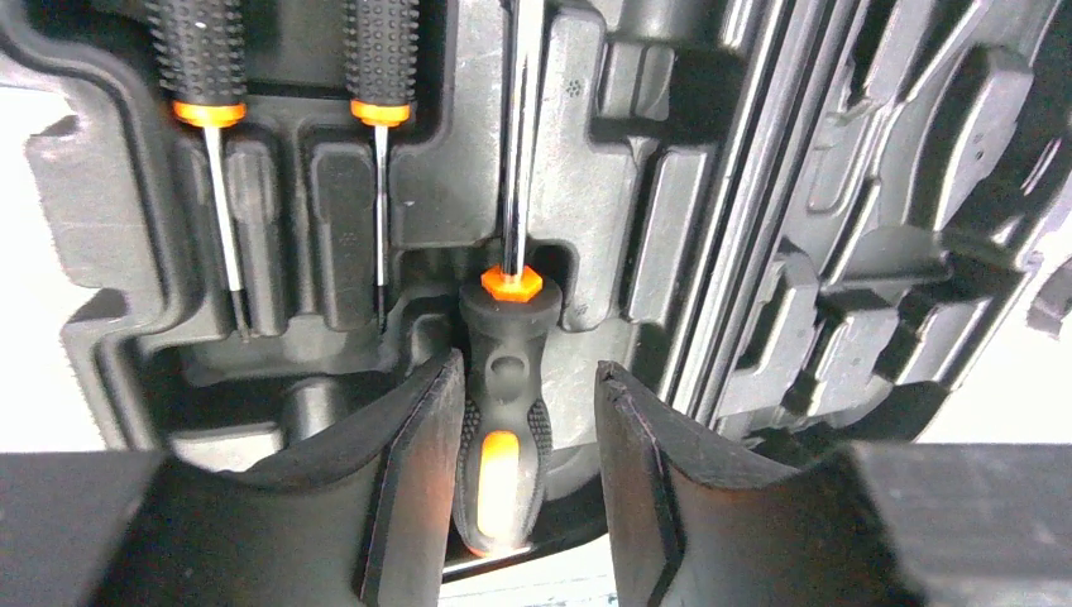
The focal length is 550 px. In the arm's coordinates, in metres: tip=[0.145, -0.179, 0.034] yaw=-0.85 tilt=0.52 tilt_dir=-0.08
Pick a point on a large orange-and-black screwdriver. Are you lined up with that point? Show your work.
Large orange-and-black screwdriver: pixel (503, 405)
Spot straight below the gripper: (524, 372)
Gap right in the picture ≈ -0.009 m
Gap up in the picture ≈ -0.001 m
Picture right, in the arm's axes = (cos(yaw), sin(yaw)) = (cos(-0.85), sin(-0.85)) = (0.660, -0.751)
Picture up, in the arm's axes = (-sin(yaw), cos(yaw)) = (0.751, 0.660)
Move = gap right · picture right + gap up · picture up = -0.009 · (0.660, -0.751) + (-0.001) · (0.751, 0.660) = (-0.007, 0.006) m
Goal = tip + move = (0.145, -0.179) + (-0.007, 0.006) = (0.138, -0.173) m
Distance to move = √((-0.007)² + 0.006²) = 0.009 m
Lined up (within 0.02 m)? 0.009 < 0.02, so yes
